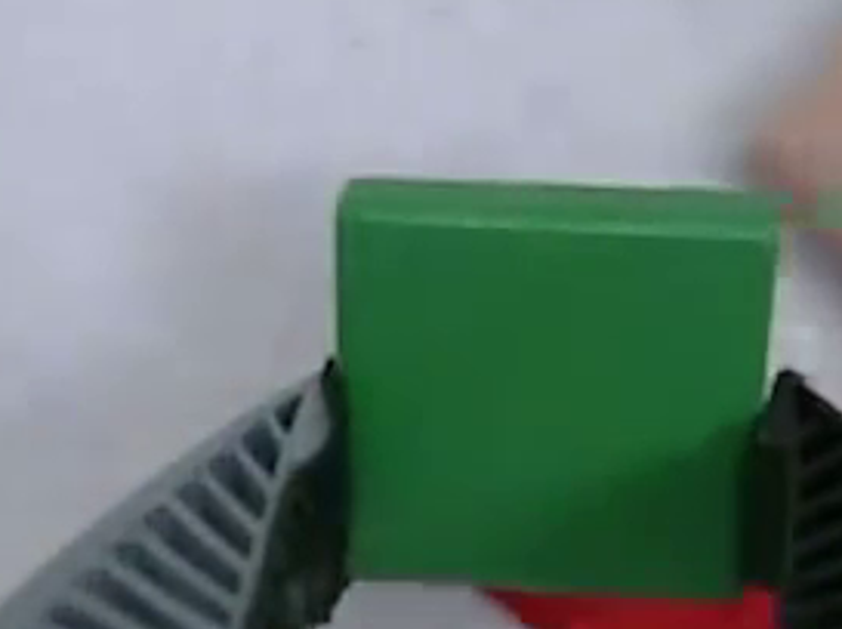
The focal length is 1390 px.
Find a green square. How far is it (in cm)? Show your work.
Pixel: (556, 334)
Edges: (346, 381), (759, 396)
Span in the image = √((759 - 346)² + (396 - 381)²) = 413 px
Physical span ≈ 3.5 cm
Distance from the camera = focal length × physical span / span in the image = 1390 × 3.5 / 413 = 11.8 cm
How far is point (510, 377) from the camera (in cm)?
11.6
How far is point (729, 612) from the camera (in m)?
0.149
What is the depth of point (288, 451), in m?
0.110
